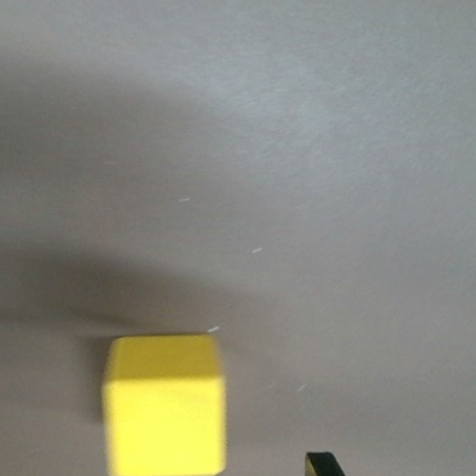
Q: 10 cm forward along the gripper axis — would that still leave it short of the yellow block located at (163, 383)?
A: no
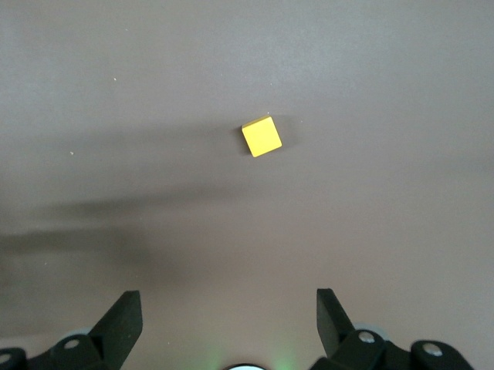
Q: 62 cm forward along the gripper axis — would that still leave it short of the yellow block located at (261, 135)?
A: no
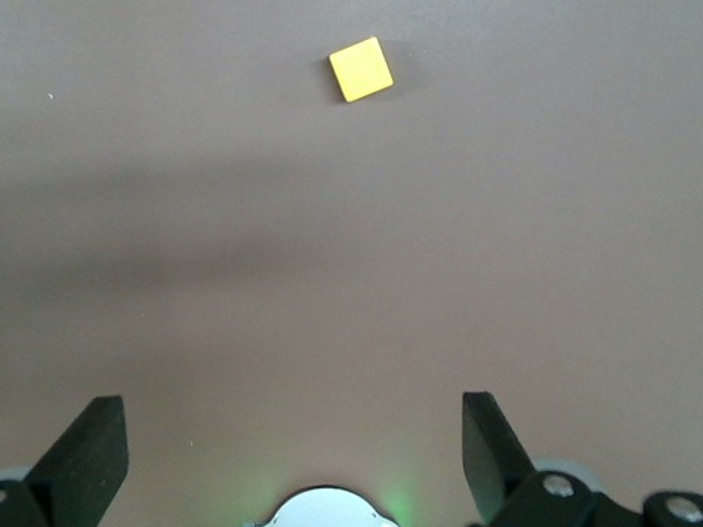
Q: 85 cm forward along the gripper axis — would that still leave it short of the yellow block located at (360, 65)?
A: no
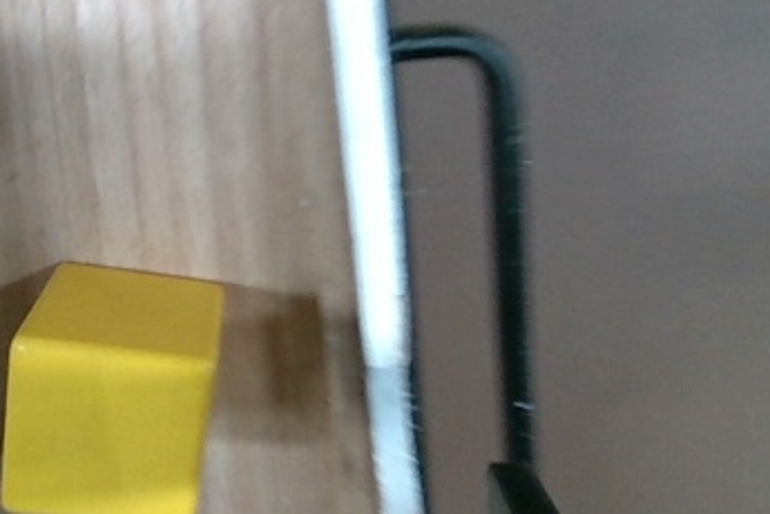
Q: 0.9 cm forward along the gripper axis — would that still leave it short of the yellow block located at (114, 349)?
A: yes
